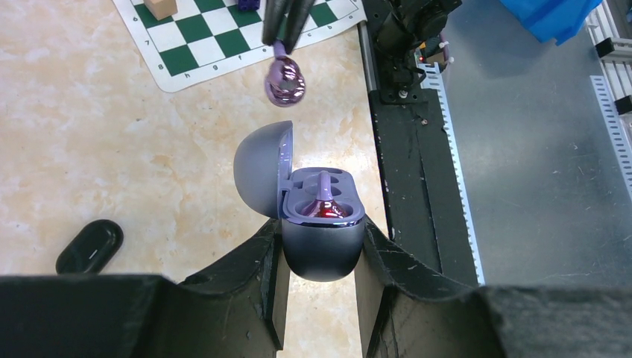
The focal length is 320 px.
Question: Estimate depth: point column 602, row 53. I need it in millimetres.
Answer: 634 mm

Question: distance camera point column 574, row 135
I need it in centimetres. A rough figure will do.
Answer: 57 cm

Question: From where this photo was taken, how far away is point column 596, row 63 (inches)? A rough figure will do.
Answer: 25 in

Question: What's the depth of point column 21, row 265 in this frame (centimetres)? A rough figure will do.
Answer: 32 cm

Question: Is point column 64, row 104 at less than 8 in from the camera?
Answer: no

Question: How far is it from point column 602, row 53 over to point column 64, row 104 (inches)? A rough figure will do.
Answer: 36 in

